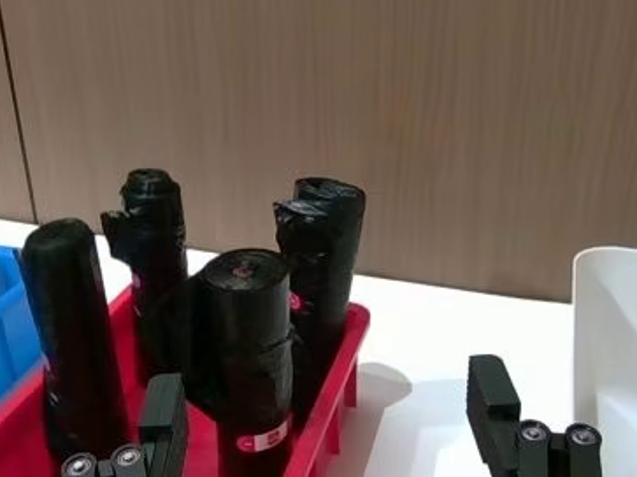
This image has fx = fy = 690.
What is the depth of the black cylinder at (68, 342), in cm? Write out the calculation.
True span ~ 3.6 cm
Edge pixels: (43, 346), (111, 336)
Span in pixels = sqrt((111 - 43)**2 + (346 - 336)**2) = 69 px
Depth = focal length * true span / span in pixels = 690 * 3.6 / 69 = 36.0 cm
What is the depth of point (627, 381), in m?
0.476
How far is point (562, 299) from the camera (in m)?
0.607
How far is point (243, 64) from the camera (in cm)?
61.9
